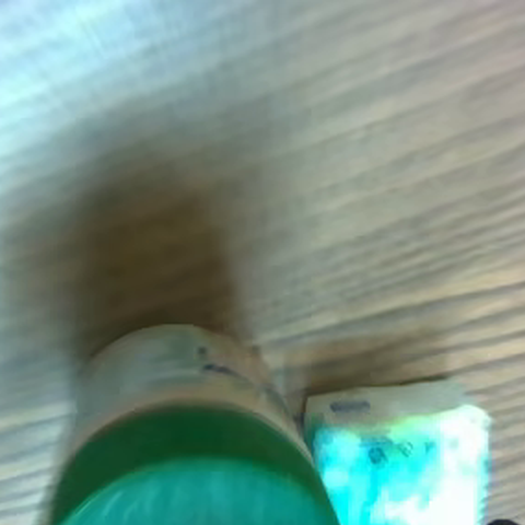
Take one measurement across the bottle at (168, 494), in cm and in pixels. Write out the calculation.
Real size ≈ 5.4 cm
Opposite edges: (56, 494), (325, 494)
Size in pixels = 325 - 56 = 269 px
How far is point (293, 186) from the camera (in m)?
0.177
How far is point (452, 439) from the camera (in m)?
0.177
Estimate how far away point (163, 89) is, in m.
0.166
